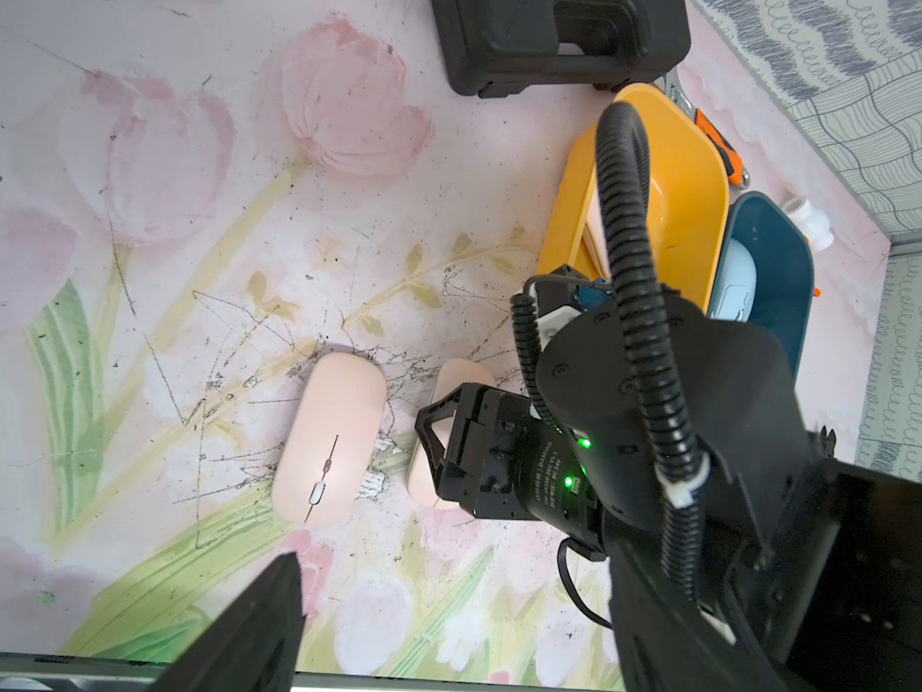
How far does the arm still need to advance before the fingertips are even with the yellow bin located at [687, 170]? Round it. 0.36 metres
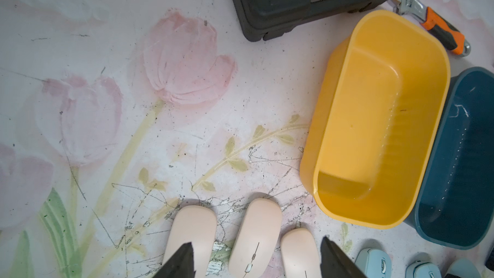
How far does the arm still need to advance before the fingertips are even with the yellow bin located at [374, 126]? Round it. 0.22 metres
